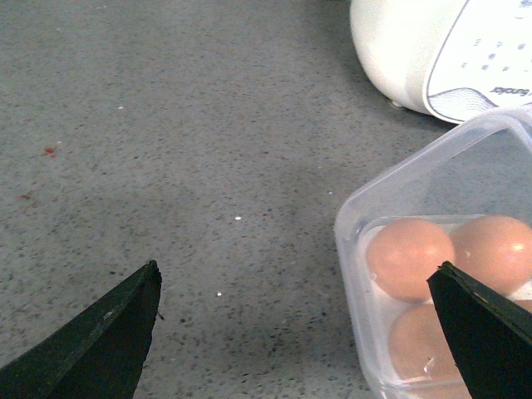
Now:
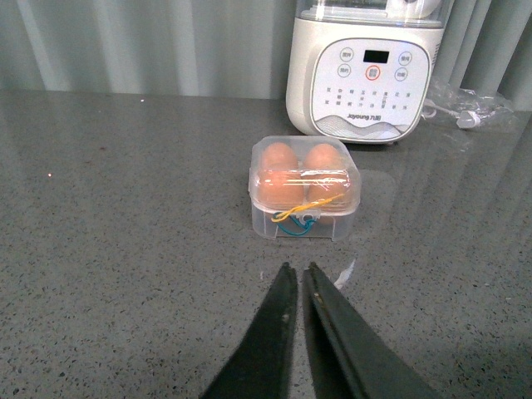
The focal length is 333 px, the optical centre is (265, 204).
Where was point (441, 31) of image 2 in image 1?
out of view
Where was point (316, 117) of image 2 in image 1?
[432, 91]
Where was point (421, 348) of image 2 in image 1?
out of view
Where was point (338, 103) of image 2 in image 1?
[485, 67]
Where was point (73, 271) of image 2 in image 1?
out of view
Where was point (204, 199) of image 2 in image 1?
[262, 301]
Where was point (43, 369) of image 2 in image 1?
out of view
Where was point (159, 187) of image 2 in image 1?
[171, 269]
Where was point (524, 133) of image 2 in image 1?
out of view
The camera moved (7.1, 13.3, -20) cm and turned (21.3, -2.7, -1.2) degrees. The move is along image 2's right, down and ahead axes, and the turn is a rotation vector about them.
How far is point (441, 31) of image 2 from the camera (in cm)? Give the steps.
Match in image 1: out of view, so can't triangulate
Depth ≈ 42.3 cm
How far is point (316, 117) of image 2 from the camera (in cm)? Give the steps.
Match in image 1: (432, 91)
Lens distortion: small
Corrected for the turn = (432, 91) rotated by (-21.3, 2.7, 1.2) degrees = (444, 221)
Shift in x = 444 - 316 = 128 px
Pixels from centre = 444 - 265 = 179 px
Depth = (focal length * move right - pixels from centre * move ahead) / shift = (333 * 7.1 - 179 * (-20)) / 128 = (2364.3 - (-3580)) / 128 = 5944.3 / 128 = 46.4 cm
